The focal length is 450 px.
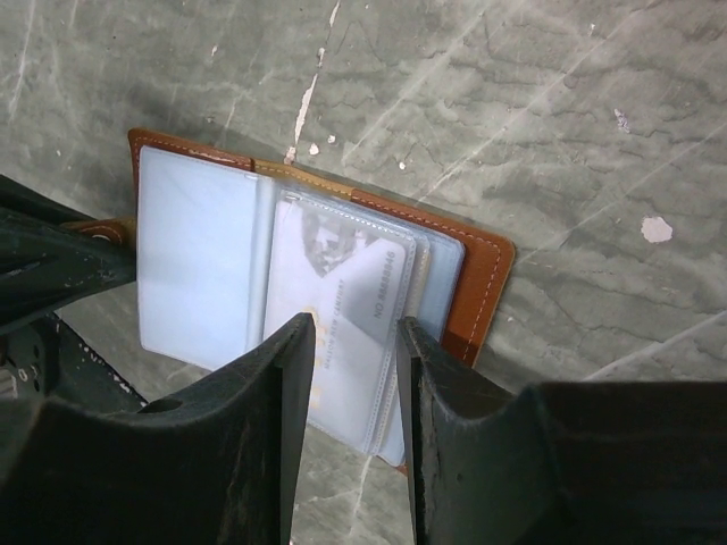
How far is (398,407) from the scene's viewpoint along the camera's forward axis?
165 millimetres

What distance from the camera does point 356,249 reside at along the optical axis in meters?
0.153

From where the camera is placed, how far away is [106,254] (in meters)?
0.190

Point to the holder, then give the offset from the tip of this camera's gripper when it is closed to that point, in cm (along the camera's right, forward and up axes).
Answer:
(483, 273), offset (3.8, -0.9, 1.6)

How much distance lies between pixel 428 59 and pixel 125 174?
16.6cm

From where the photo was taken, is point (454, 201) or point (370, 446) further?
point (370, 446)

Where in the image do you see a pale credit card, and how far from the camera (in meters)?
(341, 296), 0.160 meters

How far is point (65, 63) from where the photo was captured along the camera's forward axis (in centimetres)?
22.1

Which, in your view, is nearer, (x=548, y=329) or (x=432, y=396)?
(x=432, y=396)

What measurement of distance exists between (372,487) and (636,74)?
0.595 feet

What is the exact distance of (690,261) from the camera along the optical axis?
0.116 meters

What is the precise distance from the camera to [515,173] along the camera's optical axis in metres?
0.131

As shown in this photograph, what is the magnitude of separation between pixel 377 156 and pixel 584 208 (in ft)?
0.219

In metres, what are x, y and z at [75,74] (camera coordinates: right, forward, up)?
(-0.148, 0.220, 0.097)

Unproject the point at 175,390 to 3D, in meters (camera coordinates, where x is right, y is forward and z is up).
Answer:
(-0.112, 0.254, -0.069)

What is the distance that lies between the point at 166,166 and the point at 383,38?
97 mm

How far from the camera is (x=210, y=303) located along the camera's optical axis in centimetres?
18.9

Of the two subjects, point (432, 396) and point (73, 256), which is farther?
point (73, 256)

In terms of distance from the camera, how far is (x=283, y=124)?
167mm
